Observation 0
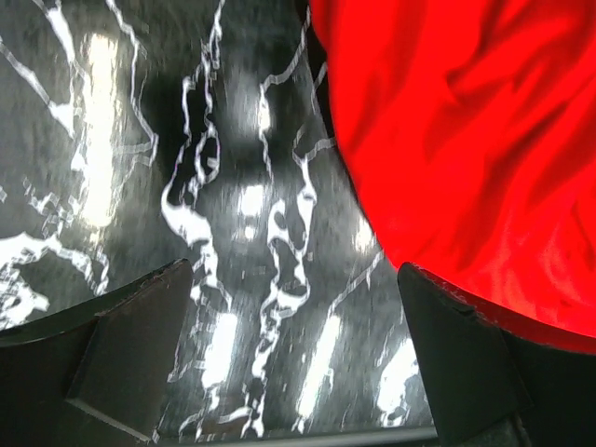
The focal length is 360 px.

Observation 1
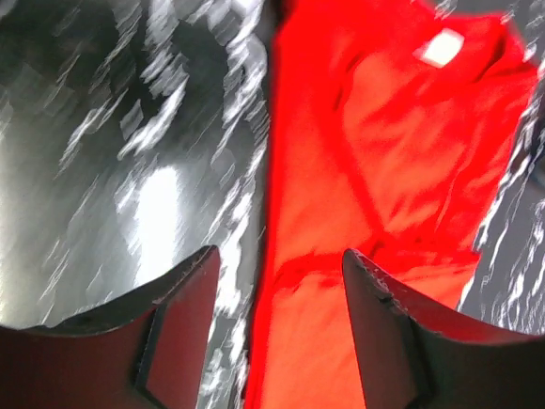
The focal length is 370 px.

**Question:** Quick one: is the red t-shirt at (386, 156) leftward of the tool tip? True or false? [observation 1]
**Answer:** false

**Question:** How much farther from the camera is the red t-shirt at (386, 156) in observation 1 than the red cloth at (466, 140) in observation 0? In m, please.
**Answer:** 0.117 m

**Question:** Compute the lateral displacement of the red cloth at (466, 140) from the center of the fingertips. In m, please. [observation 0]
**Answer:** right 0.084 m

